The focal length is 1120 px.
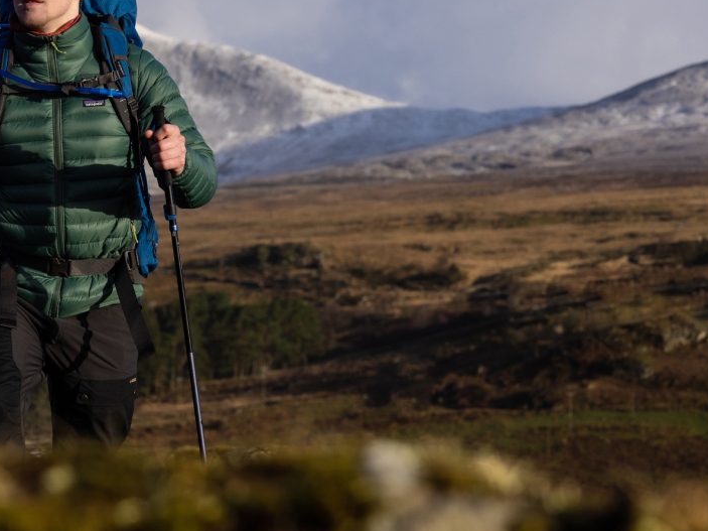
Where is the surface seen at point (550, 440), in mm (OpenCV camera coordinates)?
(4837, 4328, 28706)

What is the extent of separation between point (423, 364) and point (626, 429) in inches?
488

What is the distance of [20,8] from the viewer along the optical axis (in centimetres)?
517

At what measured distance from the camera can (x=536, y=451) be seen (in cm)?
2773

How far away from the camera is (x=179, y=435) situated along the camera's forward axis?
3299cm

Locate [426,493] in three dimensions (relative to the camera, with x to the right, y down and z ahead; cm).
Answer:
(14, 44, 223)

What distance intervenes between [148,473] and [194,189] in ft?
11.3

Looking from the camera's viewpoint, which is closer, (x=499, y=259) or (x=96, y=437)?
(x=96, y=437)

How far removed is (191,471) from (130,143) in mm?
3235

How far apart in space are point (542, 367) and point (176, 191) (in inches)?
1234

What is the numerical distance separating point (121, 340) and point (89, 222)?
617 mm

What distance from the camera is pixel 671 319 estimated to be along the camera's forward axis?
122 feet

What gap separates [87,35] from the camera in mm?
5478

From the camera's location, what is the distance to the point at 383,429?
30.7m

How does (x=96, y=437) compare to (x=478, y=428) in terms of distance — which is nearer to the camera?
(x=96, y=437)

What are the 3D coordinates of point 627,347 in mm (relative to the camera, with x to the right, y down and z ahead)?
(8420, 2480, 35703)

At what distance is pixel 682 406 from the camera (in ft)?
101

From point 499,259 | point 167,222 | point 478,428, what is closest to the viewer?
point 167,222

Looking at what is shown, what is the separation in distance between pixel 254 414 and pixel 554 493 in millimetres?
33756

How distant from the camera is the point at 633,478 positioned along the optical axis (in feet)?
8.28

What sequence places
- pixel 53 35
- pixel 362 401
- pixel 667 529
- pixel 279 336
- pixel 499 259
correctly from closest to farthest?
pixel 667 529
pixel 53 35
pixel 362 401
pixel 279 336
pixel 499 259

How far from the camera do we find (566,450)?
27.8 meters

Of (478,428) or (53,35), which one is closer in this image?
(53,35)
